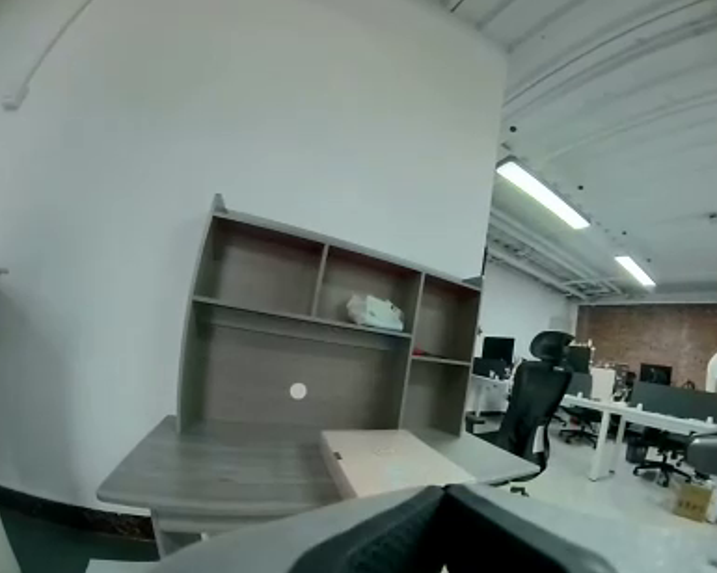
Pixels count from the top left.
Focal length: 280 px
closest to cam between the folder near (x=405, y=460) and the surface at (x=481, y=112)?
Should be the folder near (x=405, y=460).
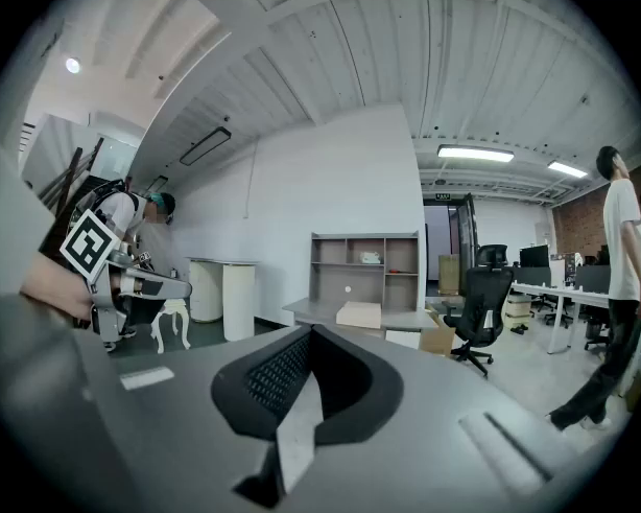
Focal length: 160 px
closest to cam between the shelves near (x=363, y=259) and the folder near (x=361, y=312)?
Should be the folder.
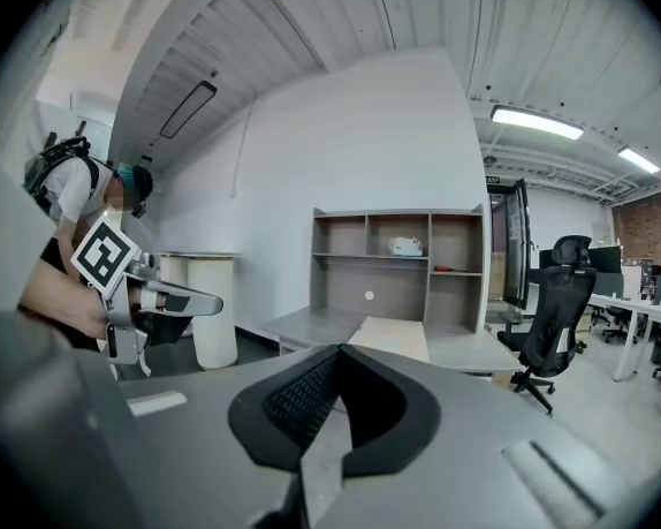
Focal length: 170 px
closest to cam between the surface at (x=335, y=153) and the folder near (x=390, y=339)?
Should be the folder near (x=390, y=339).
